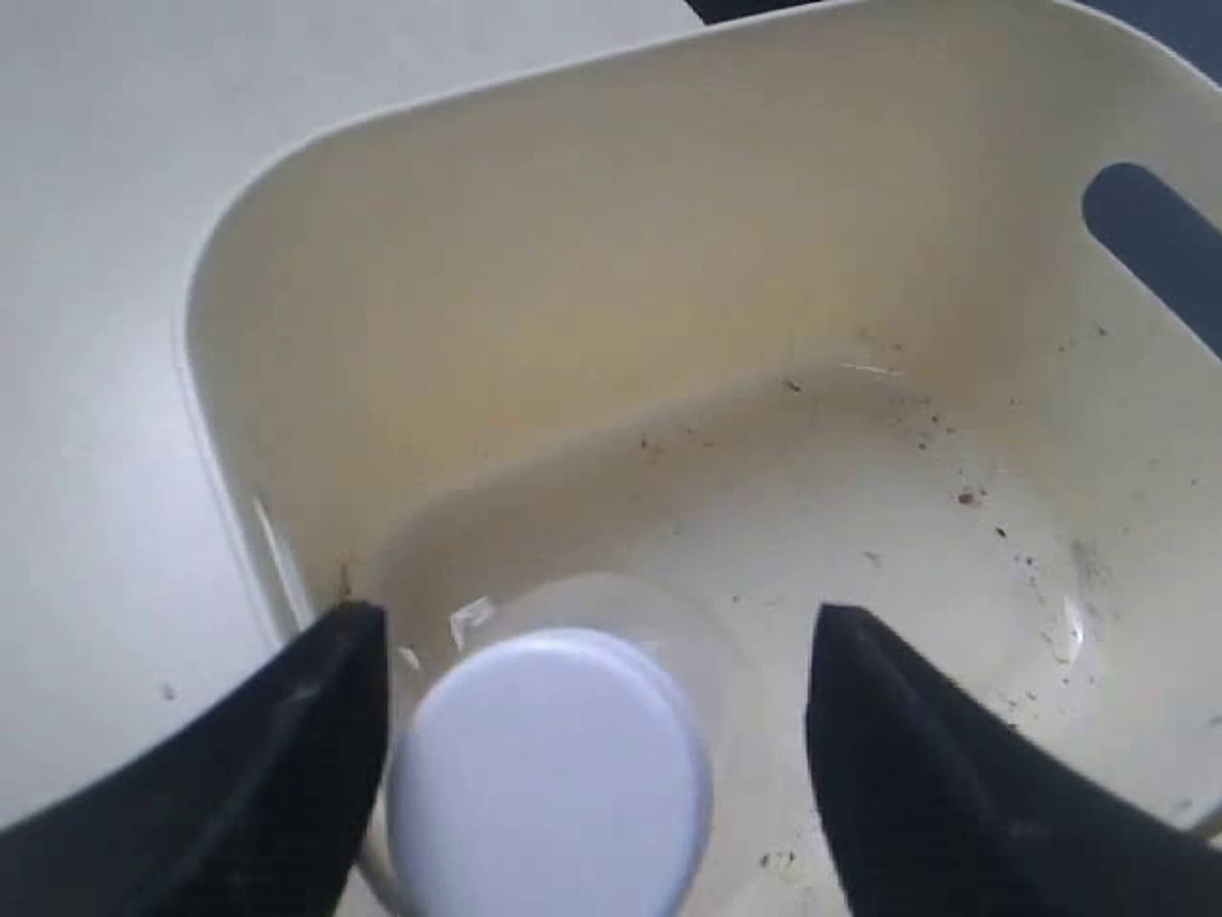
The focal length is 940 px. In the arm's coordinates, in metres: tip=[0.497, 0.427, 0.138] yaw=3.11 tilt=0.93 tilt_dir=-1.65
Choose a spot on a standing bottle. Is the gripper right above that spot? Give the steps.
Standing bottle: at (552, 784)
Where the gripper would land: (604, 668)
Gap right in the picture ≈ -0.006 m
Gap up in the picture ≈ -0.015 m
Picture right, in the arm's axes = (cos(yaw), sin(yaw)) = (cos(3.11), sin(3.11)) = (-1.000, 0.032)
Picture up, in the arm's axes = (-sin(yaw), cos(yaw)) = (-0.032, -1.000)
Move = gap right × picture right + gap up × picture up = -0.006 × (-1.000, 0.032) + (-0.015) × (-0.032, -1.000) = (0.006, 0.015) m
Goal = tip + move = (0.497, 0.427) + (0.006, 0.015) = (0.503, 0.442) m
Distance to move = √(0.006² + 0.015²) = 0.016 m
Lined up (within 0.02 m)? 0.016 < 0.02, so yes
